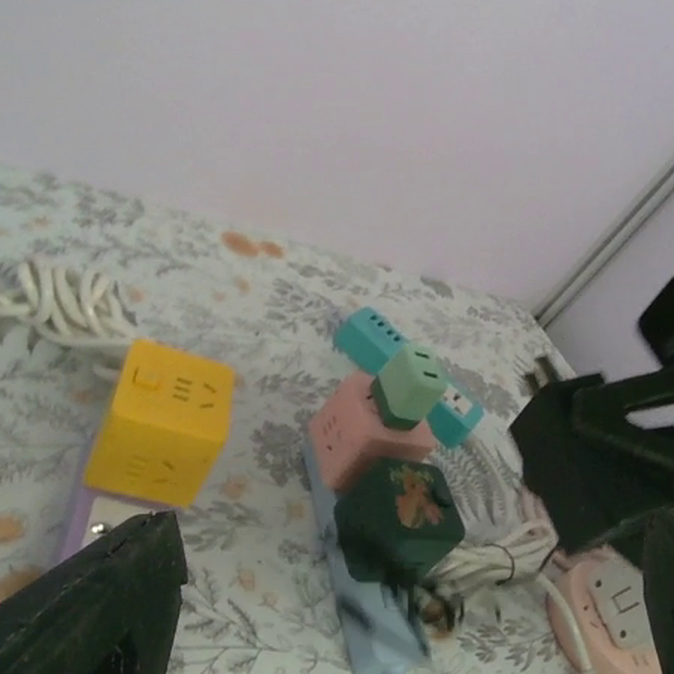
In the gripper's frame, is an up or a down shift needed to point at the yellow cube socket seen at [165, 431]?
Down
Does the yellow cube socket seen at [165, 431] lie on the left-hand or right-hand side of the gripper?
Left
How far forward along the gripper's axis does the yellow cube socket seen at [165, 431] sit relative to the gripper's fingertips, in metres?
~0.193 m
